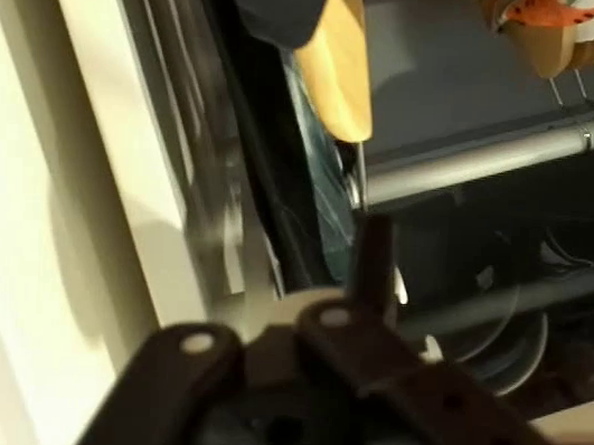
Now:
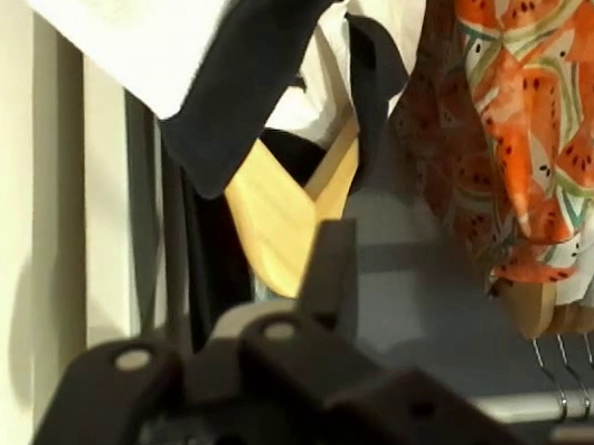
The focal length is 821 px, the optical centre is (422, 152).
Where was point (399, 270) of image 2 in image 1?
[377, 3]
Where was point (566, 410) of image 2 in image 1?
[590, 143]
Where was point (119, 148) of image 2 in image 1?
[109, 10]
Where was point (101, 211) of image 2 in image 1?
[109, 92]
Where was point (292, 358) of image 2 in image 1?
on the gripper
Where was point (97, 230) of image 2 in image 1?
[111, 117]
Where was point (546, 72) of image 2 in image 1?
out of view
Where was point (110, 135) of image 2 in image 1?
out of view
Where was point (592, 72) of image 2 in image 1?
out of view
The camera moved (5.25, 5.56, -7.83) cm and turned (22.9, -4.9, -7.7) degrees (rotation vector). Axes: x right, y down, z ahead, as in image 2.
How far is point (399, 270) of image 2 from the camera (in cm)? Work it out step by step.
Match in image 1: (377, 3)
Lens distortion: small
Corrected for the turn = (377, 3) rotated by (-22.9, 4.9, 7.7) degrees = (446, 335)
Parallax in y = 335 - 270 = 65 px
Pixels from centre = 335 - 152 = 183 px
Depth = (focal length · move down - pixels from centre · move ahead) / parallax = (821 · 5.56 - 183 · (-7.83)) / 65 = (4564.76 - (-1432.89)) / 65 = 5997.65 / 65 = 92.3 cm
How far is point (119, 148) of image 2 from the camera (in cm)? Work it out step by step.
Match in image 1: (109, 10)
Lens distortion: small
Corrected for the turn = (109, 10) rotated by (-22.9, 4.9, 7.7) degrees = (186, 306)
Parallax in y = 306 - 148 = 158 px
Pixels from centre = 306 - 152 = 154 px
Depth = (focal length · move down - pixels from centre · move ahead) / parallax = (821 · 5.56 - 154 · (-7.83)) / 158 = (4564.76 - (-1205.82)) / 158 = 5770.58 / 158 = 36.5 cm
